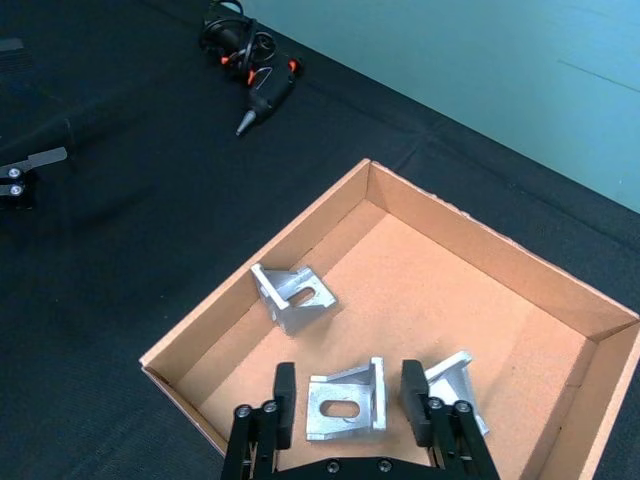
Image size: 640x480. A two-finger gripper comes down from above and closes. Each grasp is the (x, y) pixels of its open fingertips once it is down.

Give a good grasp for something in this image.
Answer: [[349, 404], [396, 404]]

